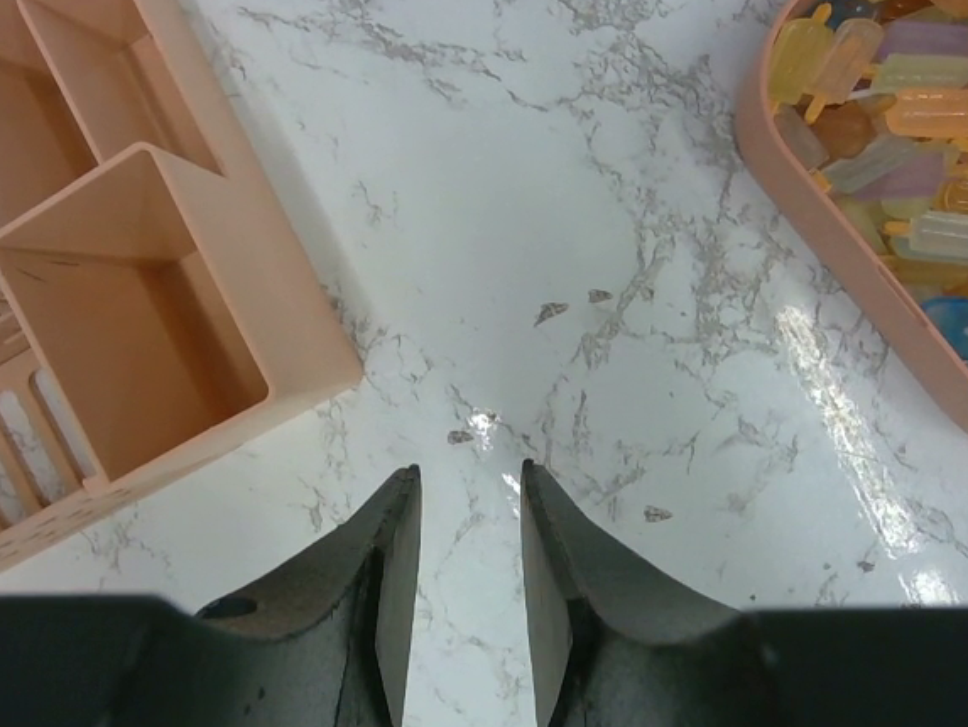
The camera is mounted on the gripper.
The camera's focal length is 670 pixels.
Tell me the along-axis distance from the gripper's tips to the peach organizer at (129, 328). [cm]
About 9.5 cm.

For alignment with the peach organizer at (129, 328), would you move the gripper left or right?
Left.

